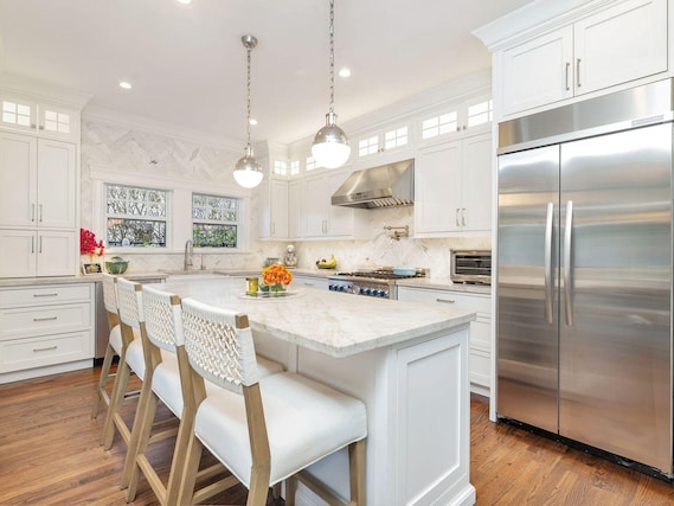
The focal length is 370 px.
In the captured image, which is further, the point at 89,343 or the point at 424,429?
the point at 89,343

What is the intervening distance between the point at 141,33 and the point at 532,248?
3020 mm

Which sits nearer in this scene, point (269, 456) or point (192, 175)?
point (269, 456)

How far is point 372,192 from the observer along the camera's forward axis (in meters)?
3.87

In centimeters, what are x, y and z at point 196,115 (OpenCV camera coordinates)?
(-161, -157, 423)

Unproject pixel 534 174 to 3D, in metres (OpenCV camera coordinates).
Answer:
(1.23, -0.49, 2.33)

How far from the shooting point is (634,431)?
198 centimetres

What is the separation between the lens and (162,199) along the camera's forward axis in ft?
15.6

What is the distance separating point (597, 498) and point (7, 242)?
470 cm

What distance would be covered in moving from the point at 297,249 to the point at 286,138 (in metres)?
1.70

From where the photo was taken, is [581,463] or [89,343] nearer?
[581,463]

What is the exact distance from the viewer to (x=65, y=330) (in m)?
3.50

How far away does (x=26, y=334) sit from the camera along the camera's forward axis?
3313 millimetres

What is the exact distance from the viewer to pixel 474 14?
2.42m

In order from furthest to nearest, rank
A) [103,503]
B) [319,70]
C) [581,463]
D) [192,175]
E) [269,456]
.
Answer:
[192,175]
[319,70]
[581,463]
[103,503]
[269,456]

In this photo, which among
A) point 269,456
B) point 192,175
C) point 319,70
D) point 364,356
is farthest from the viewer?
point 192,175

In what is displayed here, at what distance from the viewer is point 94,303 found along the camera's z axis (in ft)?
12.0

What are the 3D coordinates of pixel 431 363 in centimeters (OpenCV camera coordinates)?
(39, 45, 153)

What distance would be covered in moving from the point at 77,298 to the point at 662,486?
454 centimetres

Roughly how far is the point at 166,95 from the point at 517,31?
3.12 m

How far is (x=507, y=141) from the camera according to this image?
2471mm

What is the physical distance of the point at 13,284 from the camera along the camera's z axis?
127 inches

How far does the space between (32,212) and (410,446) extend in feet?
12.8
